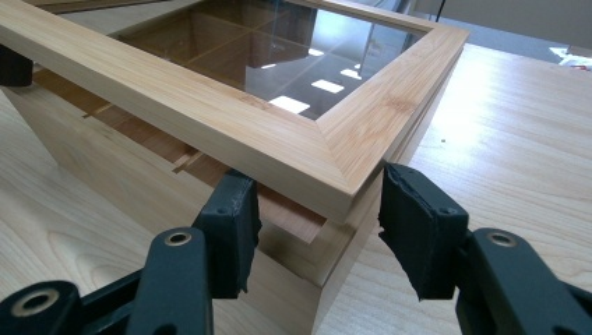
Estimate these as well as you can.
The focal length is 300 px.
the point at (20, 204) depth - 8.2 inches
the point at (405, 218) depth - 3.2 inches
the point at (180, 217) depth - 5.6 inches
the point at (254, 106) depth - 3.9 inches
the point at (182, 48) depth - 9.7 inches
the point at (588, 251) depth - 7.7 inches
